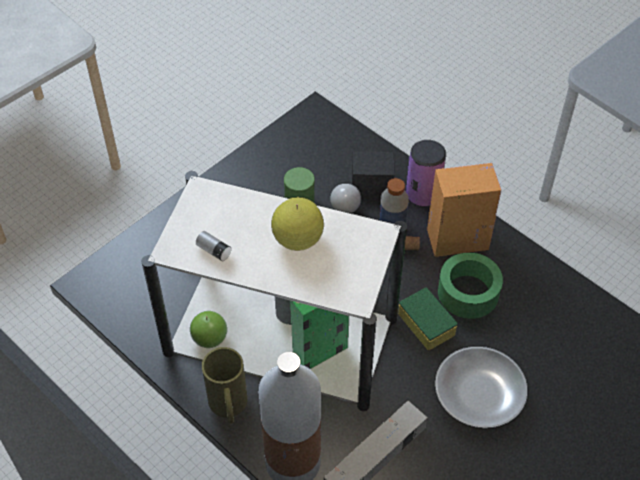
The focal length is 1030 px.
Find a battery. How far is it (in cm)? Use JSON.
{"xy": [213, 246], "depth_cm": 153.8}
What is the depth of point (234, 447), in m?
1.657
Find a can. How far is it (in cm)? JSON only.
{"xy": [424, 170], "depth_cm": 187.3}
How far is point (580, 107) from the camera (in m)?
3.060
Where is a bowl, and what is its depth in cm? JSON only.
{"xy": [481, 387], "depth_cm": 171.9}
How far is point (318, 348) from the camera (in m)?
1.698
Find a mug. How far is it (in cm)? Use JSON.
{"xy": [226, 392], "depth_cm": 160.6}
